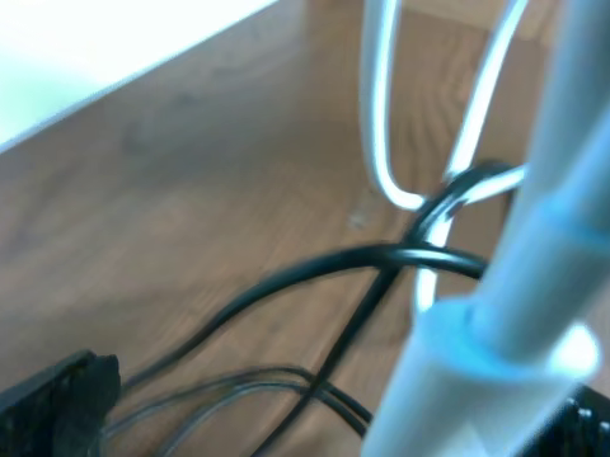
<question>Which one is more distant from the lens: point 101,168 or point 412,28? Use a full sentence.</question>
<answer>Of point 101,168 and point 412,28, the one farther from the camera is point 412,28.</answer>
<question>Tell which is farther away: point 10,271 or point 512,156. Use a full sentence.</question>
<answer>When point 10,271 and point 512,156 are compared by camera distance, the farther is point 512,156.</answer>
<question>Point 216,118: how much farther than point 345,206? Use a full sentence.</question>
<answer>From the camera, point 216,118 is more distant than point 345,206 by 7.2 centimeters.</answer>
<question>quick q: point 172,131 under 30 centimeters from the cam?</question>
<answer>no</answer>
